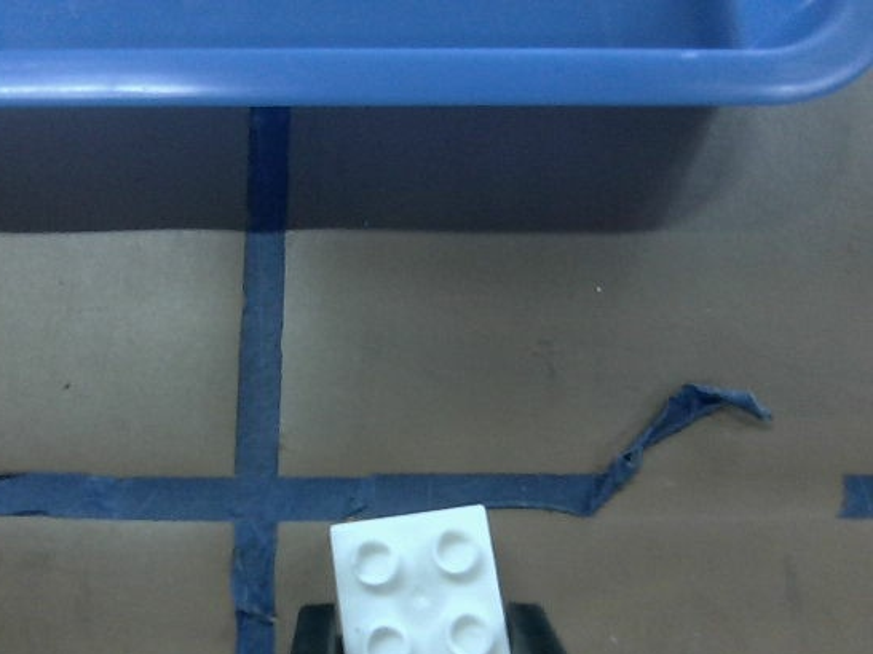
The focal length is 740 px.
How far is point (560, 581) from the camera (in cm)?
16.6
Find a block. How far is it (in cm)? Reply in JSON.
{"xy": [420, 610], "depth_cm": 14.7}
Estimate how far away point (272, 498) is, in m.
0.170
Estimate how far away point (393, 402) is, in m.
0.176
